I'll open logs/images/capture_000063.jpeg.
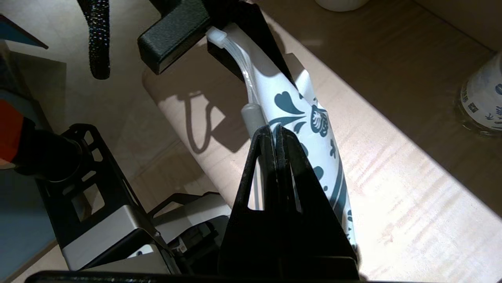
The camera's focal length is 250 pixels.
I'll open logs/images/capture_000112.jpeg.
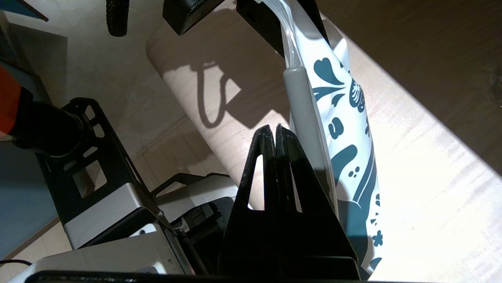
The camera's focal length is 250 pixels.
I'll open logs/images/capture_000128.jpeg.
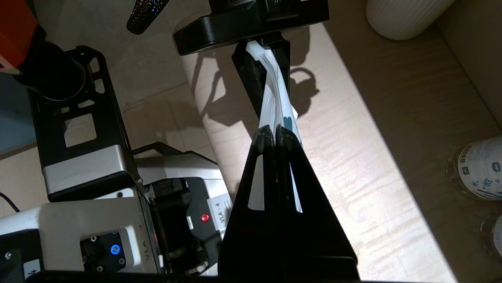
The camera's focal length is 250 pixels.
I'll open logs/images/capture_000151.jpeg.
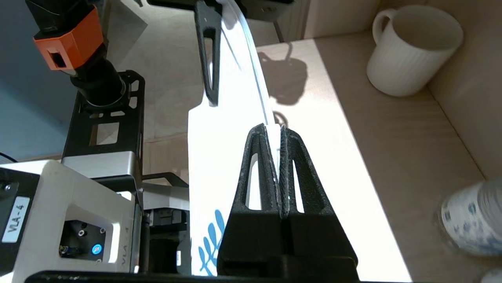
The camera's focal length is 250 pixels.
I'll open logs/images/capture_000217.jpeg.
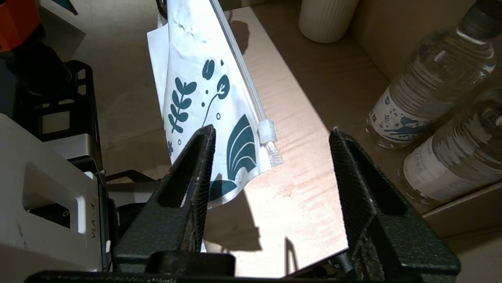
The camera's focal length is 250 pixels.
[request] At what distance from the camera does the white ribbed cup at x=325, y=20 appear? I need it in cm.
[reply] Approximately 43 cm
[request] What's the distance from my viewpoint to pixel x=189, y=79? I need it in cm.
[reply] Approximately 19 cm
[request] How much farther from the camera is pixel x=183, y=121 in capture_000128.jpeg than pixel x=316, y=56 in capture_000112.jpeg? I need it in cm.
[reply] 111 cm
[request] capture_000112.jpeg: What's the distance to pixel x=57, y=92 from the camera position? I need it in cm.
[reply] Approximately 162 cm
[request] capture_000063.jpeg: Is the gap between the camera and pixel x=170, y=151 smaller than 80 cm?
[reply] Nope
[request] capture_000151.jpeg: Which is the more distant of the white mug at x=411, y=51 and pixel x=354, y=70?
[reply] Pixel x=354, y=70
